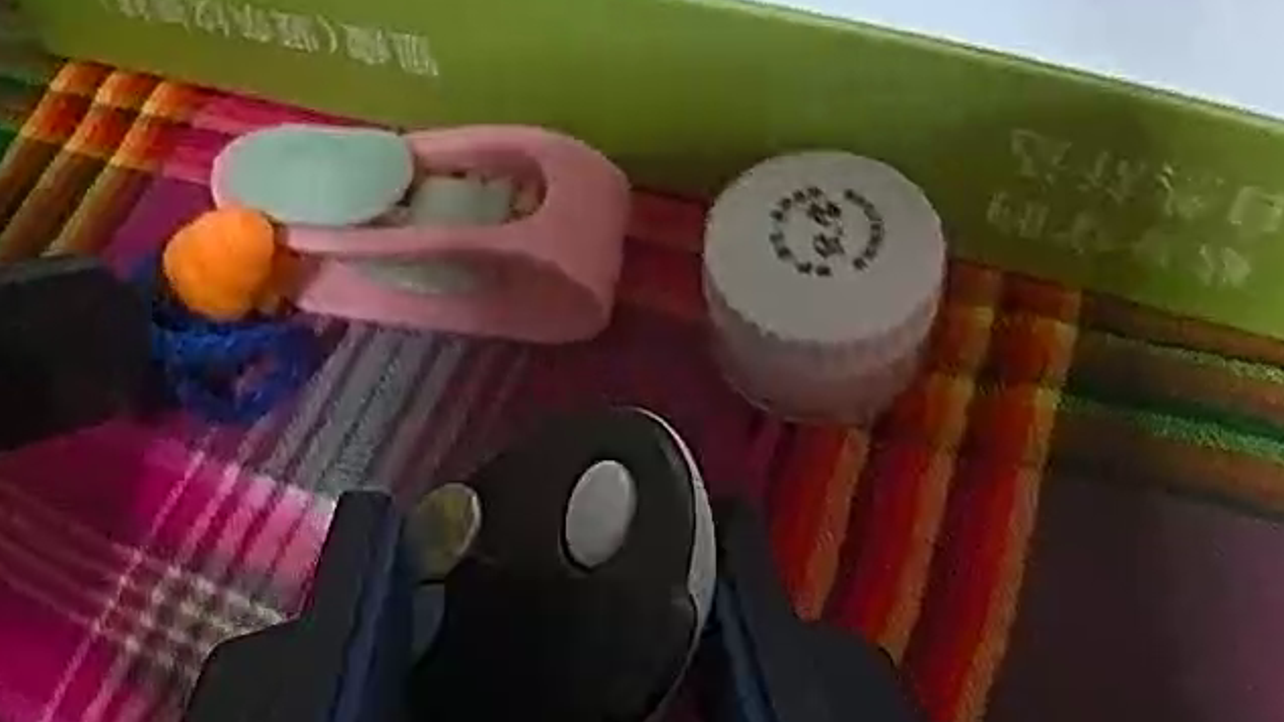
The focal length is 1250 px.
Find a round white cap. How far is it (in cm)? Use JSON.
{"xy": [818, 254], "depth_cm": 13.0}
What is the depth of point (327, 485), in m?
0.142
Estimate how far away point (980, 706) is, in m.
0.114
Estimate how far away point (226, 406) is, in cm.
14.6
